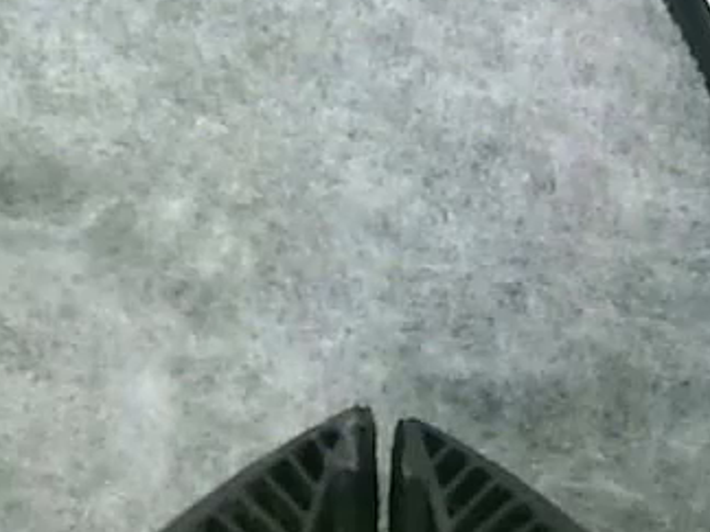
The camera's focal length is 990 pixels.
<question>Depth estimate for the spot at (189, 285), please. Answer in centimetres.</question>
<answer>about 14.9 centimetres</answer>
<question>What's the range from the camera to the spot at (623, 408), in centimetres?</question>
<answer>about 14.6 centimetres</answer>
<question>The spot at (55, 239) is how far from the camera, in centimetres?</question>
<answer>about 15.0 centimetres</answer>
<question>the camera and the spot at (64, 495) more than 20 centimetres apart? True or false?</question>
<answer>false</answer>
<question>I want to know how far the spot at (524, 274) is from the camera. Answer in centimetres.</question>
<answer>about 14.8 centimetres</answer>
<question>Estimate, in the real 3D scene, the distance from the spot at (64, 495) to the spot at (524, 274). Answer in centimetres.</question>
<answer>about 7.4 centimetres</answer>
